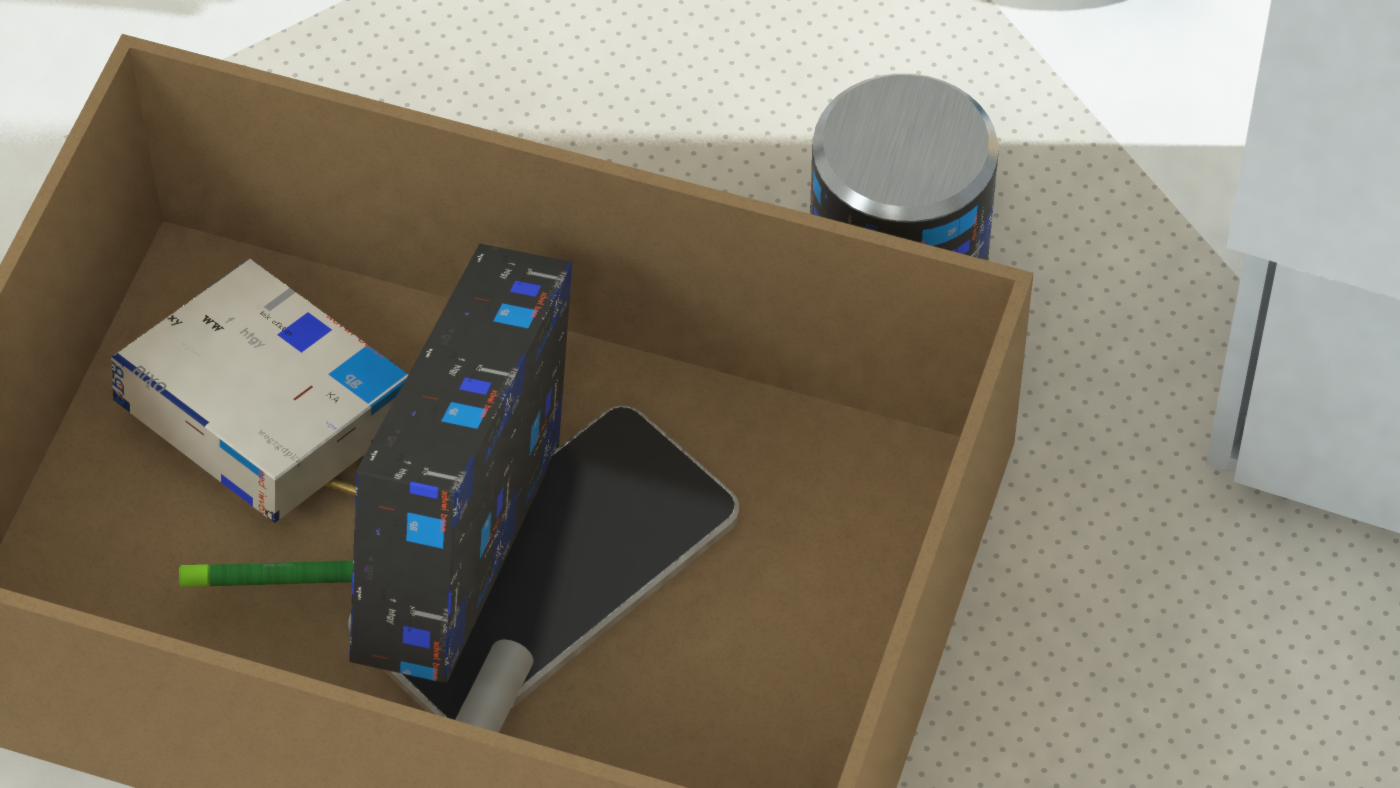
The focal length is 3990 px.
Question: distance from camera to the phone near <589, 550>? (Unit: meters)
Answer: The estimated depth of the phone near <589, 550> from the camera is 1.60 meters.

Question: From where this photo was taken, how far away is the spot at <883, 327>? (Unit: meters)
Answer: The distance between the lens and the spot at <883, 327> is 1.59 meters.

Question: Camera-to-spot at <990, 611> range? (Unit: meters)
Answer: The estimated depth of the spot at <990, 611> from the camera is 1.59 meters.

Question: Determine whether the box near <258, 388> is positioned at a distance of less than 0.77 meters from the camera.
Answer: no

Question: Camera distance of the spot at <929, 467>? (Unit: meters)
Answer: The spot at <929, 467> has a depth from the camera of 1.63 meters.

Question: Where along the depth axis is the spot at <310, 206>, counting from the camera? (Unit: meters)
Answer: The z-distance from the camera to the spot at <310, 206> is 1.65 meters.

